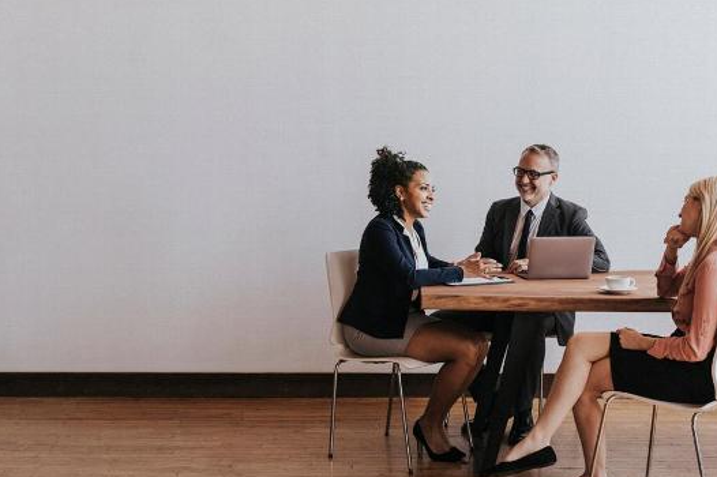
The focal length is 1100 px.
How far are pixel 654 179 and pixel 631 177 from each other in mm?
122

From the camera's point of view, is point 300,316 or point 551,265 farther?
point 300,316

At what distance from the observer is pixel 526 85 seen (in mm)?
5799

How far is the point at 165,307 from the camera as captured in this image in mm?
5920

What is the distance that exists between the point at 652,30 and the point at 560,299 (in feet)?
7.81

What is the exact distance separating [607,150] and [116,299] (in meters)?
2.75

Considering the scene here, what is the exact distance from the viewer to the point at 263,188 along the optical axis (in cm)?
586

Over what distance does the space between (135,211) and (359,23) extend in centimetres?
156

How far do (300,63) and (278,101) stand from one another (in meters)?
0.23

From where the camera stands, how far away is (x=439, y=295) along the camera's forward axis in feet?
13.3

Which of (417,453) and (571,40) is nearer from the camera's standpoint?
(417,453)

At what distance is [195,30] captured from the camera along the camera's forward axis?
5.80 metres

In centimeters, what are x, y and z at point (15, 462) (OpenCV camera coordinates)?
(-145, 95, 461)

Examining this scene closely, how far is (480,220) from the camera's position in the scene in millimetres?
5832

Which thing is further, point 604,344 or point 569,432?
point 569,432

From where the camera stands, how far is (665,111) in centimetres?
580

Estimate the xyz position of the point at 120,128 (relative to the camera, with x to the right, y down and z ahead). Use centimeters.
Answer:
(-127, -59, 584)

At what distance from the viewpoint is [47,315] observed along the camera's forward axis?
5.92m

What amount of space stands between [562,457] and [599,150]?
1826mm

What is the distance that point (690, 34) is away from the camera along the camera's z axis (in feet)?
18.9

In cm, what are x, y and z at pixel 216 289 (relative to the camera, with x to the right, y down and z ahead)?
(-77, 28, 591)
